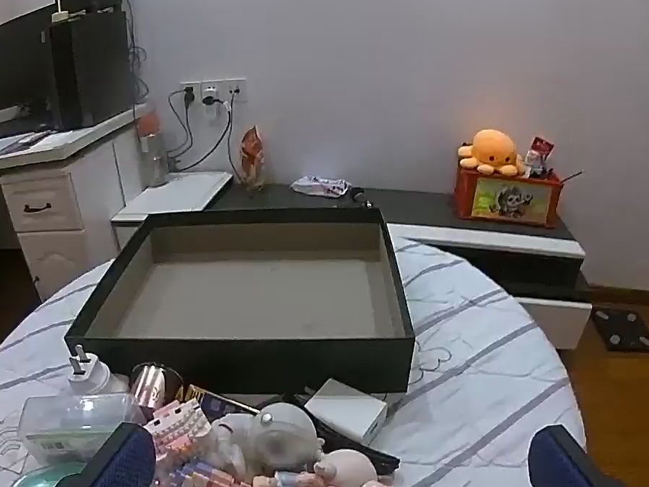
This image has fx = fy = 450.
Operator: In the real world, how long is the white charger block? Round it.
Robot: 0.05 m.
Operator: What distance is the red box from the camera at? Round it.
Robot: 1.31 m.
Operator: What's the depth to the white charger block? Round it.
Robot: 0.31 m.
